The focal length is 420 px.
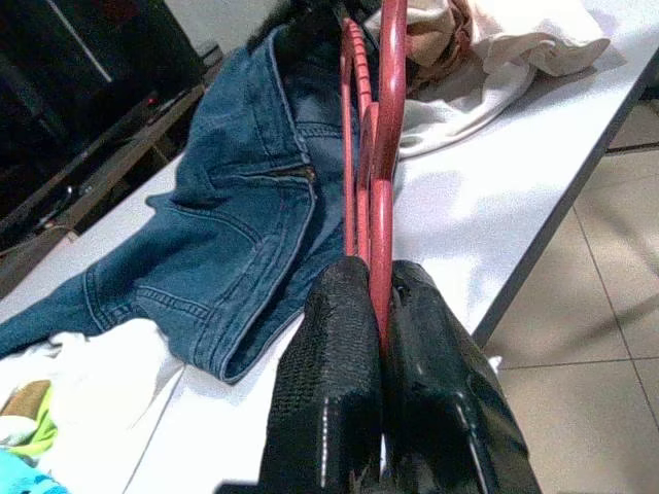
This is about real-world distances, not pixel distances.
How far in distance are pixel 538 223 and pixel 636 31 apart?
0.798 feet

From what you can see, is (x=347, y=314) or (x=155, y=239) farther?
(x=155, y=239)

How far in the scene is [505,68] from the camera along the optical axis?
0.365 meters

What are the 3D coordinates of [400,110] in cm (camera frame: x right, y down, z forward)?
(1.2, -2.5, 7.8)

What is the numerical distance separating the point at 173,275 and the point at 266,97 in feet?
0.555

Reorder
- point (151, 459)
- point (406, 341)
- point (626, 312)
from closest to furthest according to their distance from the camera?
point (406, 341)
point (151, 459)
point (626, 312)

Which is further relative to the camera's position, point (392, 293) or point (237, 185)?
point (237, 185)

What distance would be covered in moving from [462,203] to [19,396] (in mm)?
355

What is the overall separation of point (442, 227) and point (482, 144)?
0.101 metres

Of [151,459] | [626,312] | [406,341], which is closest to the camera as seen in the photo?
[406,341]

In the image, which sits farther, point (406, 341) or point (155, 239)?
point (155, 239)

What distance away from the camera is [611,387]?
87.2 centimetres

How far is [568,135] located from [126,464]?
37.9 cm

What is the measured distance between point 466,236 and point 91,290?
318 millimetres

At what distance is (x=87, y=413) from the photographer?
0.938 ft

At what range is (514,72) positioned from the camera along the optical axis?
14.17 inches

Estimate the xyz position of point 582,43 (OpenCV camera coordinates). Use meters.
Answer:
(0.206, -0.169, 0.347)

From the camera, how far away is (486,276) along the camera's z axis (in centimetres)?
24.6

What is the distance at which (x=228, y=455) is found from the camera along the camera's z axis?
0.795 ft

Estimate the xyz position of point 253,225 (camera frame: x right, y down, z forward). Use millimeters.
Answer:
(-68, -18, 360)

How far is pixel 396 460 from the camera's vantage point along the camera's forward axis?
0.212ft

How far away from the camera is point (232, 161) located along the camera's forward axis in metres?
0.353

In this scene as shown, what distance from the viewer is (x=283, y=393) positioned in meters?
0.062
